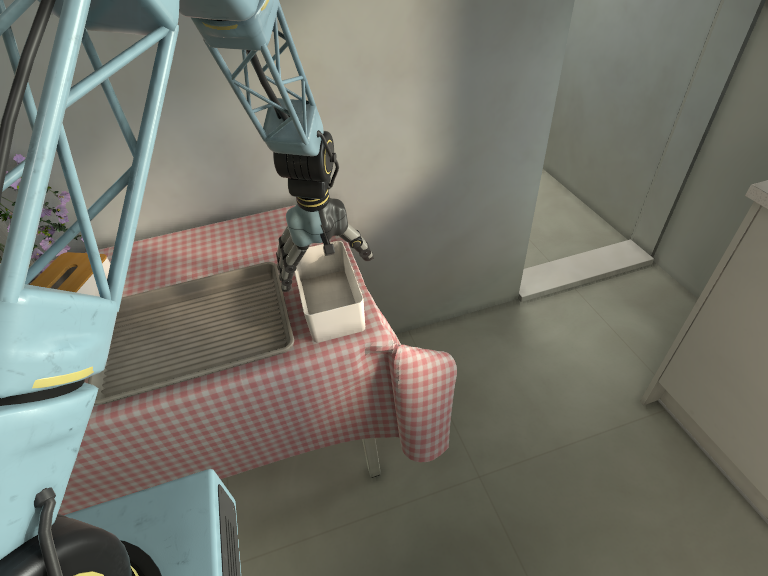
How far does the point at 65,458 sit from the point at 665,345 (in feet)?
6.76

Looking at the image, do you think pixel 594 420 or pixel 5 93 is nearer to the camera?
pixel 5 93

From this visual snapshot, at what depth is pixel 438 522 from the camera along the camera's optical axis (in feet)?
4.67

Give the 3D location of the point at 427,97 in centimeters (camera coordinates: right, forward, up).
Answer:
(12.6, 133.3, 55.2)

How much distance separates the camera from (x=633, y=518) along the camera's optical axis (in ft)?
4.57

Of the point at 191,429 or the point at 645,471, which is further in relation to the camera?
the point at 645,471

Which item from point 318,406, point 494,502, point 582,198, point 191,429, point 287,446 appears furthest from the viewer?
point 582,198

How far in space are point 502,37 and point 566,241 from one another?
1.32 meters

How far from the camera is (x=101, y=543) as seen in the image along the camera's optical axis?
0.29 m

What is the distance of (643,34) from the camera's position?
1.94 m

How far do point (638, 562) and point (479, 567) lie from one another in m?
0.45

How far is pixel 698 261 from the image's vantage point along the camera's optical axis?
1.97 metres

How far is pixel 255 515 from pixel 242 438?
57.2 centimetres

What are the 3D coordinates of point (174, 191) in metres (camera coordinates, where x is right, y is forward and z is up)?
(-0.584, 1.283, 0.269)

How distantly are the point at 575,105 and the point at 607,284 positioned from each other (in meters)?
1.01

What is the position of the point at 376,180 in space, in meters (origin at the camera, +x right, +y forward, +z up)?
(-0.024, 1.460, 0.341)

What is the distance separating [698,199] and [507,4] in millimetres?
1230

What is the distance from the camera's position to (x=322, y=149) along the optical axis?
715 mm

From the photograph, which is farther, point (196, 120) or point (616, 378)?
point (616, 378)

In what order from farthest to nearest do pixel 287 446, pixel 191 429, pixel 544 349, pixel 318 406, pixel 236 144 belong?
pixel 544 349 > pixel 236 144 > pixel 287 446 > pixel 318 406 > pixel 191 429

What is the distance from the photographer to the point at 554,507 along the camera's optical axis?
1.43 m

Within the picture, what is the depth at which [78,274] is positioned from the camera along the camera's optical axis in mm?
1068

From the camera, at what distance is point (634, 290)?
6.825 feet
